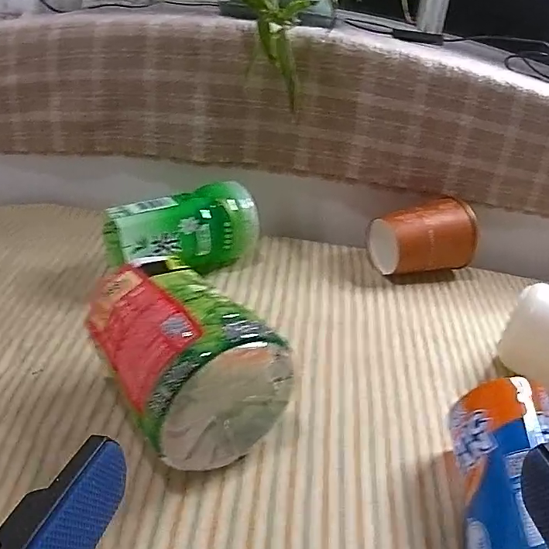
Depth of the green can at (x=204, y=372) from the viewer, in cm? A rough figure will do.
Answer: 19 centimeters
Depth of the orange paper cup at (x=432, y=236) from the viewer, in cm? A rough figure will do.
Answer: 40 centimeters
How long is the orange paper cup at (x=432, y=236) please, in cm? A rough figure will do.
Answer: 10 centimeters
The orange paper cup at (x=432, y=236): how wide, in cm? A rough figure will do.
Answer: 6 centimeters
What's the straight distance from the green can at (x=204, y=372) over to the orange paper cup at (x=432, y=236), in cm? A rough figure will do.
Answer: 27 centimeters
